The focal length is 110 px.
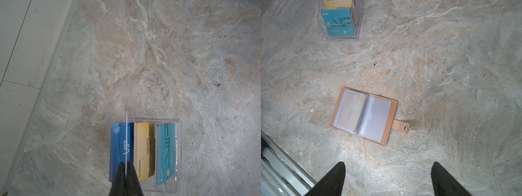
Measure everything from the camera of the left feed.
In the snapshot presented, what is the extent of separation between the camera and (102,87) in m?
0.263

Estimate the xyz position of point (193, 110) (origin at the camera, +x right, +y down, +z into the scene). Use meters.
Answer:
(0.122, 0.023, 0.219)

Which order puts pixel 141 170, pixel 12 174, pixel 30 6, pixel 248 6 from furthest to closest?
pixel 12 174 > pixel 30 6 > pixel 248 6 > pixel 141 170

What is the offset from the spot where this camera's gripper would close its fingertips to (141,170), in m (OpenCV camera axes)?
(0.022, 0.052, 0.079)

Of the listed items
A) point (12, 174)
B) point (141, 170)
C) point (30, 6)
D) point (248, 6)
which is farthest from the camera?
point (12, 174)

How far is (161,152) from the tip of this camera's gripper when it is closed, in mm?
102

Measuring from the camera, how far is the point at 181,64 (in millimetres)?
235

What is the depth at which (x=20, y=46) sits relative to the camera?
0.828ft

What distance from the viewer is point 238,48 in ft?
0.720

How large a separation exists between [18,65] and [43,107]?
0.110 metres

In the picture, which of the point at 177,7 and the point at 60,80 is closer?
the point at 177,7

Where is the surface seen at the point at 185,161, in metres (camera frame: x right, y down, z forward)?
(0.105, 0.115, 0.210)

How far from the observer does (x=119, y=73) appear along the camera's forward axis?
10.18 inches

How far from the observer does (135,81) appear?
0.814ft

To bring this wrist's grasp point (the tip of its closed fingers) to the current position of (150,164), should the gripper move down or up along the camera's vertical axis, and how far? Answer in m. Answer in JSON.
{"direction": "down", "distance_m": 0.049}

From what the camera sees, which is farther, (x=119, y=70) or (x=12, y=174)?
(x=12, y=174)

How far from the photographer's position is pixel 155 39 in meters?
0.252

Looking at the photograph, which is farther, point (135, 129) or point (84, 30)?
point (84, 30)

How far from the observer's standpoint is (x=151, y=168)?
7.22 inches

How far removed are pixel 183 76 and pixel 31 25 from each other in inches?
14.50

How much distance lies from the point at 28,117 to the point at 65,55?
202mm

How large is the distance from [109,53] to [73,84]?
0.121 m

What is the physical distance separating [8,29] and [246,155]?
51.5cm

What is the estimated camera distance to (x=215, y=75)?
221mm

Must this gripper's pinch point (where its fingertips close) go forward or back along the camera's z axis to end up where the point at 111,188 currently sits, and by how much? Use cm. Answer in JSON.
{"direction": "back", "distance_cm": 2.8}

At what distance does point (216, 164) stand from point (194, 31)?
0.245 meters

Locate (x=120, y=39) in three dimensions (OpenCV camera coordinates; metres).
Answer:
(-0.027, -0.130, 0.269)
